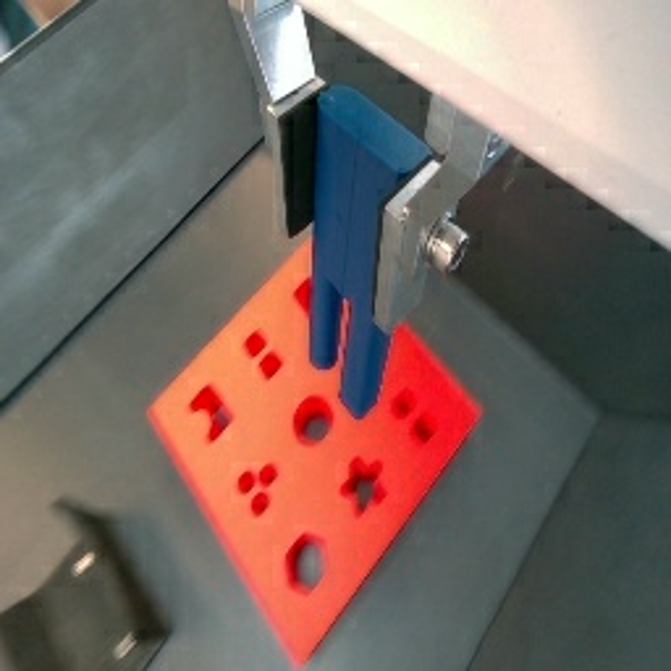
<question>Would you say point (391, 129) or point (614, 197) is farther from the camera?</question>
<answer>Point (391, 129)</answer>
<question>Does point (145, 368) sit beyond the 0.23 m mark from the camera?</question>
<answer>Yes</answer>
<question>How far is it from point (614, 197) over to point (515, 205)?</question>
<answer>Approximately 0.369 m</answer>
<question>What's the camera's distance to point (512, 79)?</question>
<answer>Approximately 0.066 m</answer>
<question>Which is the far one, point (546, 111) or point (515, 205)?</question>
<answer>Point (515, 205)</answer>
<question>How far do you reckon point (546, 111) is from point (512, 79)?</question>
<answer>Approximately 0.007 m</answer>
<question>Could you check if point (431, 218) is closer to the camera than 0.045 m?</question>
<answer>No</answer>
